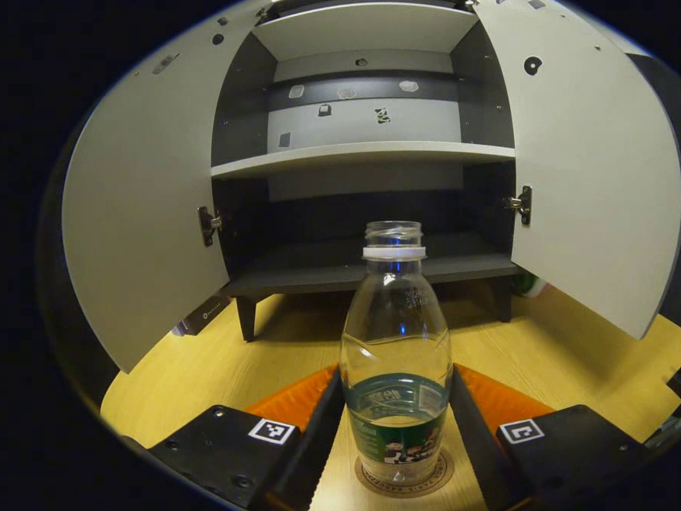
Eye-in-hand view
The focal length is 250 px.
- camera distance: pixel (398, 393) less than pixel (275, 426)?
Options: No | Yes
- No
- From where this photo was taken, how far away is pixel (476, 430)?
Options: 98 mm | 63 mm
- 63 mm
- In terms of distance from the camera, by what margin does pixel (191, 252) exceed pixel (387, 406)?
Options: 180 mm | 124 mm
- 180 mm
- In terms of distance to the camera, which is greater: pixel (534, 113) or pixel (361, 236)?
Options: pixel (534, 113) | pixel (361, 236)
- pixel (361, 236)
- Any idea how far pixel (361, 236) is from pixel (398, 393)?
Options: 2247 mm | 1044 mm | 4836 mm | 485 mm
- 485 mm
